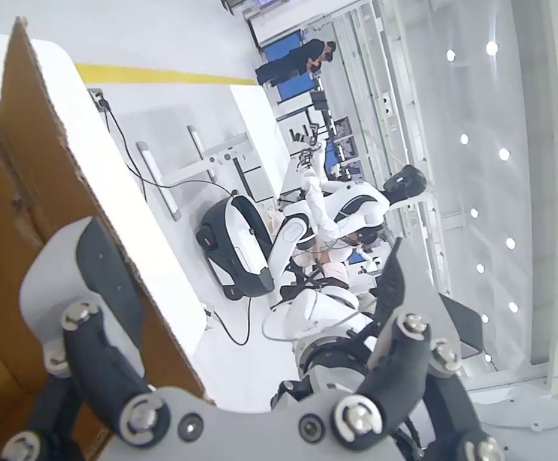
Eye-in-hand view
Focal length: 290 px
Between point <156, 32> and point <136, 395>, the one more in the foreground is point <136, 395>.
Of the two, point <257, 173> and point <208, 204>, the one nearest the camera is point <208, 204>.
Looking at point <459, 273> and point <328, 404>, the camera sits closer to point <328, 404>.
